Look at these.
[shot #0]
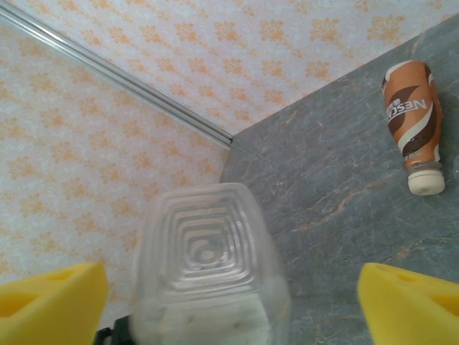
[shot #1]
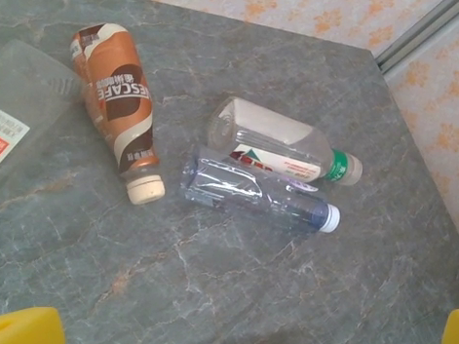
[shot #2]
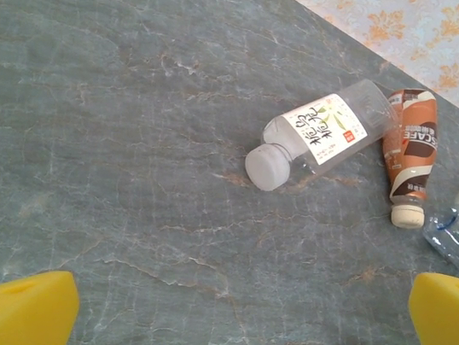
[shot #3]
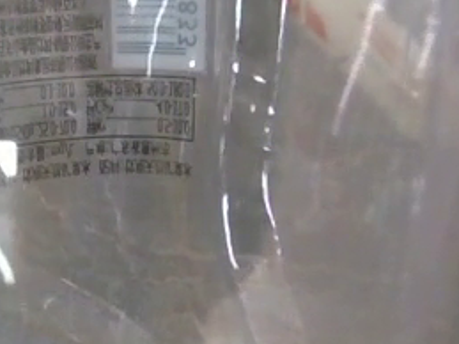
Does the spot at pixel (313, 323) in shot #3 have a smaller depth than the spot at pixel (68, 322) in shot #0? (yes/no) no
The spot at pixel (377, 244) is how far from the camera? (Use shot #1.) 50.4 centimetres
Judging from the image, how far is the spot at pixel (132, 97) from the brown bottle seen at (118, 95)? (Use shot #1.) 1.1 centimetres
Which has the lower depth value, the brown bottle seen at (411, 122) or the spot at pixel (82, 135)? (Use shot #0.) the brown bottle seen at (411, 122)
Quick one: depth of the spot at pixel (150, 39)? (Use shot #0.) 64.4 centimetres
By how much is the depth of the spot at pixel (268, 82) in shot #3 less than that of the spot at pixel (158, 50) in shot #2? 6.7 centimetres
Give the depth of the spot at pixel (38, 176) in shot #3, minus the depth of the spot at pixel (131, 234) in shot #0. -50.9 centimetres
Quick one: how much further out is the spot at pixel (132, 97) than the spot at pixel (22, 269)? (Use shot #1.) 5.1 centimetres
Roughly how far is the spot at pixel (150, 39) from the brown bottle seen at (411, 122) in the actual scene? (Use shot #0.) 56.8 centimetres
